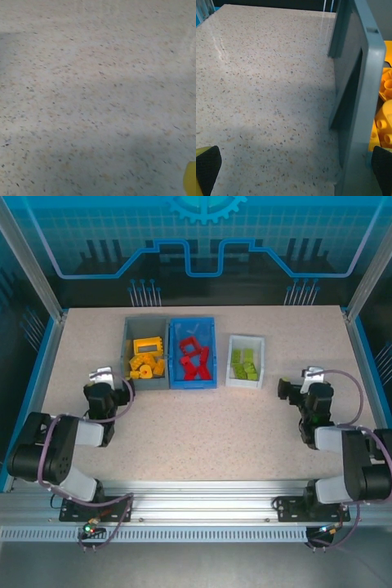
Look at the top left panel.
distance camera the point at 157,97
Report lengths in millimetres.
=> 242 mm
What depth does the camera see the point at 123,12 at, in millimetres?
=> 363 mm
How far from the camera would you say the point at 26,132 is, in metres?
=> 0.203 m
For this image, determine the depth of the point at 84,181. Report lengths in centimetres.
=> 17.7 cm
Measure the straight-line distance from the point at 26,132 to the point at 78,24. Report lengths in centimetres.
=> 19.9 cm
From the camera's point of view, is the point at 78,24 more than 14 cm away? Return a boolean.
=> true
